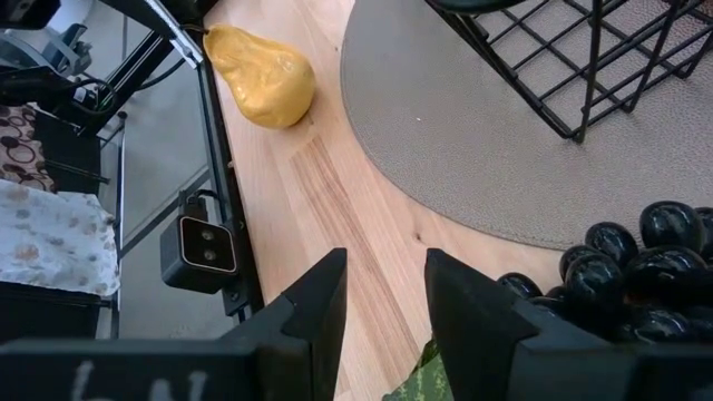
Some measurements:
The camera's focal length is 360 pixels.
How far the fingers are from the dark grapes at [624, 280]? I need it in metres.
0.078
